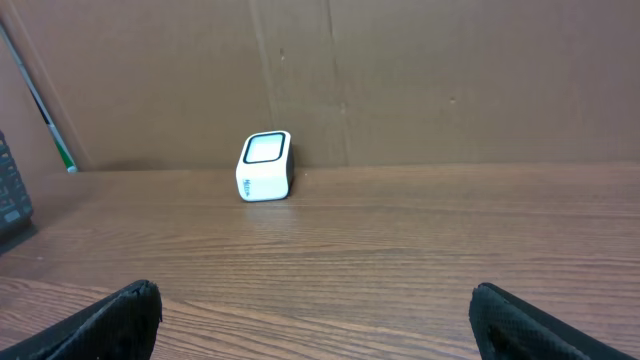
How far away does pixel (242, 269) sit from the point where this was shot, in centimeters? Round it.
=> 41 centimeters
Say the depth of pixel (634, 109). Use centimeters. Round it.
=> 47 centimeters
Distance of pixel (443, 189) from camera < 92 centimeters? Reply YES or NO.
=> YES
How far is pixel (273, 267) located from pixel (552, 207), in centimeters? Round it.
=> 37 centimeters
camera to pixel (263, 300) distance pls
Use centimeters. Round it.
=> 35 centimeters
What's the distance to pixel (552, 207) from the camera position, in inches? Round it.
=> 17 inches
